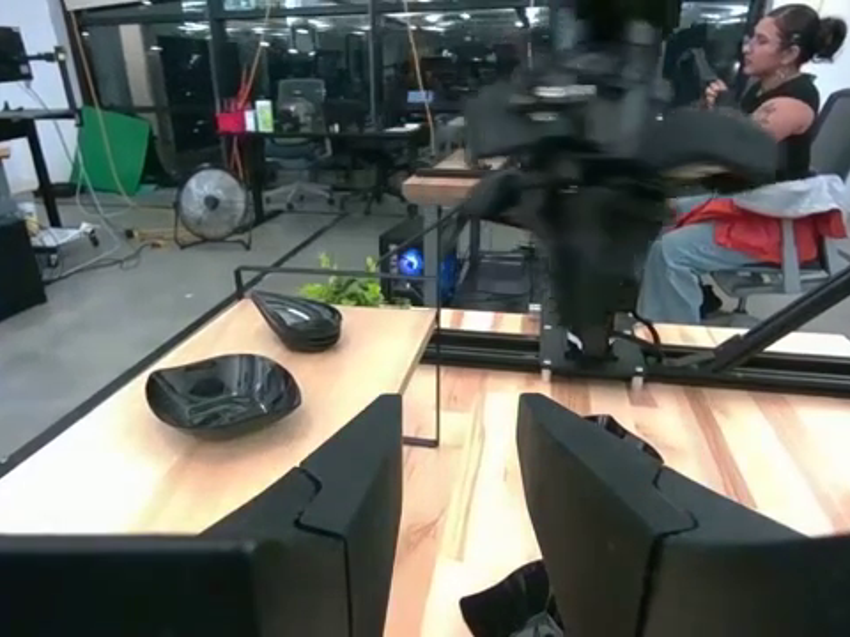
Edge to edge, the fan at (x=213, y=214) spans 0.5 m.
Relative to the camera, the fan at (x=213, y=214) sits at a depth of 4.0 m.
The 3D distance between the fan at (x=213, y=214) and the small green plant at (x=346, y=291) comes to 3.7 m.
